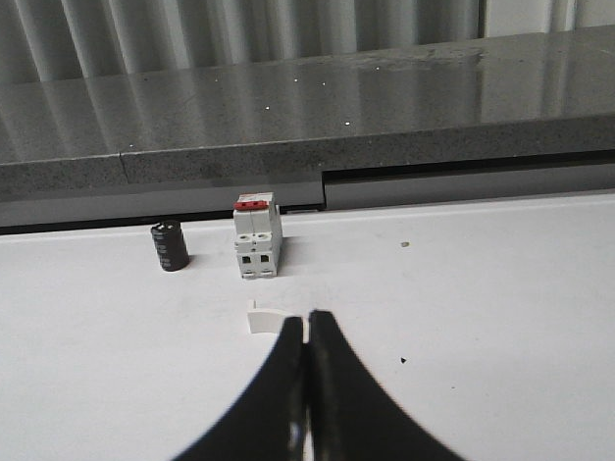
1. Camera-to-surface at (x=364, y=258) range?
49.2 cm
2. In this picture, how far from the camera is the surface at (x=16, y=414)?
35.6 cm
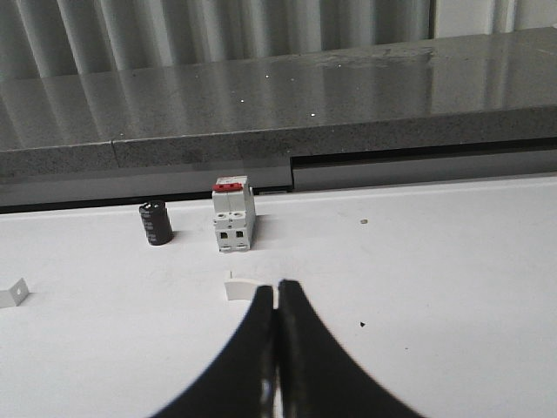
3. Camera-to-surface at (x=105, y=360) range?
35.6 cm
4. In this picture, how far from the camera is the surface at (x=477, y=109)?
52.6 cm
